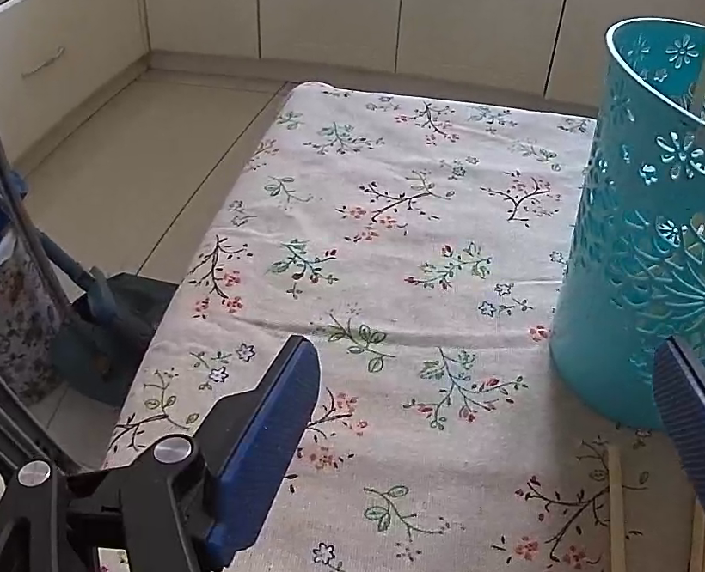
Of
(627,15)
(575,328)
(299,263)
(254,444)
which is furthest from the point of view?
(627,15)

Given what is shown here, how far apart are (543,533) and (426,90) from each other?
1222 mm

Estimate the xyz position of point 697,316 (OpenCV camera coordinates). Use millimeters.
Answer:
(118, 14, 157)

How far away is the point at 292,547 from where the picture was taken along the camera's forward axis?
19.3cm

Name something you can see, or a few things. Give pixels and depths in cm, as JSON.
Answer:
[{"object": "flowered tablecloth", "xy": [400, 265], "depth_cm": 30.0}, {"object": "long-handled dustpan", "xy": [100, 324], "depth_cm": 63.6}]

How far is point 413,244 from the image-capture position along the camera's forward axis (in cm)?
31.2

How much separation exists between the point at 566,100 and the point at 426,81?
35.2 cm

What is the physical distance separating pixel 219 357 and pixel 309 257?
81 mm

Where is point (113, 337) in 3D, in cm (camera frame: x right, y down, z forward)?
(-31.8, 7.5, 64.8)

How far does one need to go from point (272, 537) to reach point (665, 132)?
203 millimetres

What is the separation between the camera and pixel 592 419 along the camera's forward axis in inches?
9.00

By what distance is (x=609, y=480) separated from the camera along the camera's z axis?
203 mm

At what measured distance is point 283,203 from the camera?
33.5 cm

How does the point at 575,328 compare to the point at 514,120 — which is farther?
the point at 514,120

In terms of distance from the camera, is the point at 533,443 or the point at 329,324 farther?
the point at 329,324

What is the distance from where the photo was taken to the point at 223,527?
75mm

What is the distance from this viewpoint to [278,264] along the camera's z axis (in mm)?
300

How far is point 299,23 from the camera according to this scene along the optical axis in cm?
120.4
